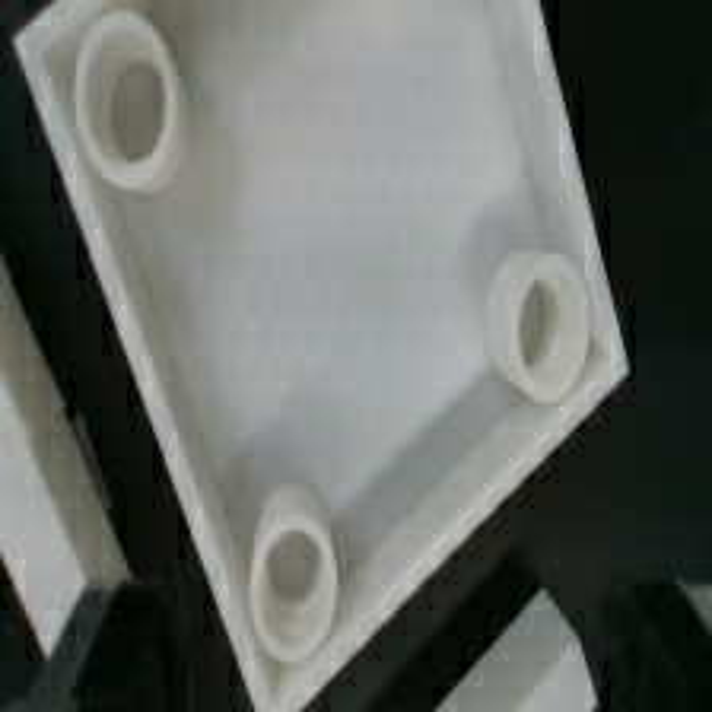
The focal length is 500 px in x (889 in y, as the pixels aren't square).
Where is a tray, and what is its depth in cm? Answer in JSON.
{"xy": [319, 319], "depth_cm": 21.1}
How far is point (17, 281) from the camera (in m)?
0.193
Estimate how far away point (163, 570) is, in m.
0.211
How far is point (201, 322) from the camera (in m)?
0.203
